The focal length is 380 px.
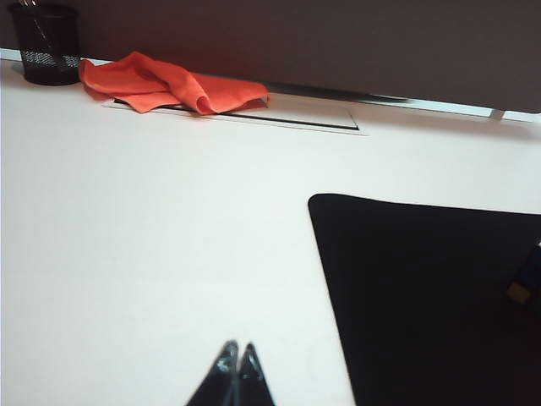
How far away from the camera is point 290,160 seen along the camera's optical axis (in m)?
0.502

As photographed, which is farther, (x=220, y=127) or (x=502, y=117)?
(x=502, y=117)

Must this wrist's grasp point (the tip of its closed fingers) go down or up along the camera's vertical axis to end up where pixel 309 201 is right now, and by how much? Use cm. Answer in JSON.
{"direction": "up", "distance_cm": 4.0}

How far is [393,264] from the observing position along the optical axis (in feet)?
1.152

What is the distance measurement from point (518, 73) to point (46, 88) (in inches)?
31.93

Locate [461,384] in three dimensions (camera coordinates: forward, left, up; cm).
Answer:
(25.6, -12.2, -12.0)

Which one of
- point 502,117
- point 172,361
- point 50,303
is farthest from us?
point 502,117

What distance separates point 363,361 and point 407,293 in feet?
0.276

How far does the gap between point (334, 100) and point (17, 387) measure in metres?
0.654

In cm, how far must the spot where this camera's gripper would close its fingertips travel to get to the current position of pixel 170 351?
17.8

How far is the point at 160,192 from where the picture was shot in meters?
0.399

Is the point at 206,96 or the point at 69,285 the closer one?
the point at 69,285

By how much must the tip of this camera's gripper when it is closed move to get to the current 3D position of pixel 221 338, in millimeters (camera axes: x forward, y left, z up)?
(169, 29, -55)

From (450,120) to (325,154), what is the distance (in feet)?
1.111

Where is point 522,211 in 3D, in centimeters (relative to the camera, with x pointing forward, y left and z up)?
(47.3, -30.0, -0.9)

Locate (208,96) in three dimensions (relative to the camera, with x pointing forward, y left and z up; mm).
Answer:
(600, 108, 167)

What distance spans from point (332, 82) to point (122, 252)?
529 millimetres

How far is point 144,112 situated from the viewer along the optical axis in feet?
1.847

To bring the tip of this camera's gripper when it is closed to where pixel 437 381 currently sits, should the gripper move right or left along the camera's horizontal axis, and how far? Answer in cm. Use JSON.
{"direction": "right", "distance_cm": 11.5}

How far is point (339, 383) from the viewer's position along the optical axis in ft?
0.817

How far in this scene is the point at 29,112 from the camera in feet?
1.664

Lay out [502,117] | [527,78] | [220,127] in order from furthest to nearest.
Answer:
[502,117] → [527,78] → [220,127]

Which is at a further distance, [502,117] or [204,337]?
[502,117]

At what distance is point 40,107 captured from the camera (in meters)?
0.527

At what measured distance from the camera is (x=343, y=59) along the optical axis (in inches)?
27.12

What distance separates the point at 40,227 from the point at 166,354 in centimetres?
17.2

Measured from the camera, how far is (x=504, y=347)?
0.287 meters
